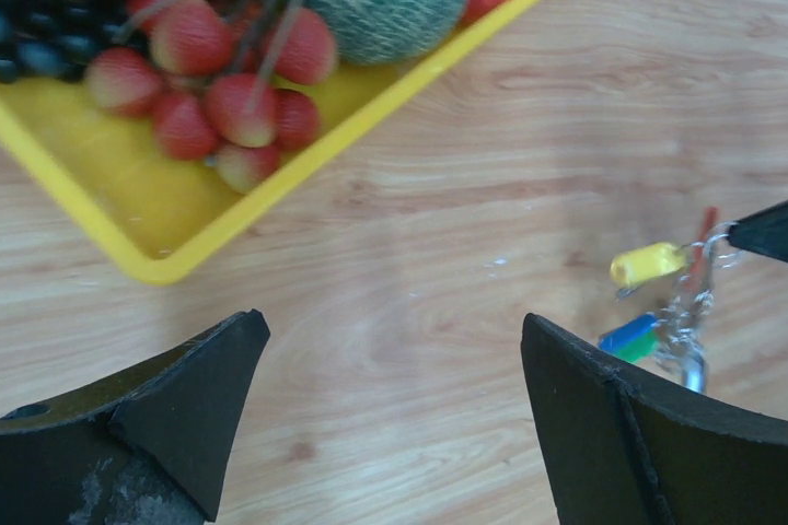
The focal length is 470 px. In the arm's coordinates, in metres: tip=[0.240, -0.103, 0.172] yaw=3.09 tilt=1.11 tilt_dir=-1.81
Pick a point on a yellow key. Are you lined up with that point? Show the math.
Yellow key: pixel (651, 261)
Going straight down, the gripper lands at: (294, 337)
Gap right in the image ≈ 0.218 m
Gap up in the image ≈ 0.052 m
Image right, in the arm's axes = (cos(yaw), sin(yaw)) = (cos(3.09), sin(3.09)) = (-0.999, 0.052)
Image up, in the arm's axes = (-sin(yaw), cos(yaw)) = (-0.052, -0.999)
Move = gap right * image right + gap up * image up = 0.218 * (-0.999, 0.052) + 0.052 * (-0.052, -0.999) = (-0.220, -0.041) m
Target = tip + move = (0.240, -0.103) + (-0.220, -0.041) = (0.020, -0.144) m
Distance to move = sqrt((-0.220)^2 + (-0.041)^2) = 0.224 m
Lined up (within 0.02 m)? 0.224 >= 0.02, so no
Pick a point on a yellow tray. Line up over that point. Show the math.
Yellow tray: pixel (152, 205)
Going straight down, the gripper lands at: (294, 337)
Gap right in the image ≈ -0.089 m
Gap up in the image ≈ 0.074 m
Image right, in the arm's axes = (cos(yaw), sin(yaw)) = (cos(3.09), sin(3.09)) = (-0.999, 0.052)
Image up, in the arm's axes = (-sin(yaw), cos(yaw)) = (-0.052, -0.999)
Move = gap right * image right + gap up * image up = -0.089 * (-0.999, 0.052) + 0.074 * (-0.052, -0.999) = (0.085, -0.079) m
Target = tip + move = (0.240, -0.103) + (0.085, -0.079) = (0.325, -0.182) m
Distance to move = sqrt(0.085^2 + (-0.079)^2) = 0.116 m
Lined up before the move (within 0.02 m)? 0.116 >= 0.02, so no
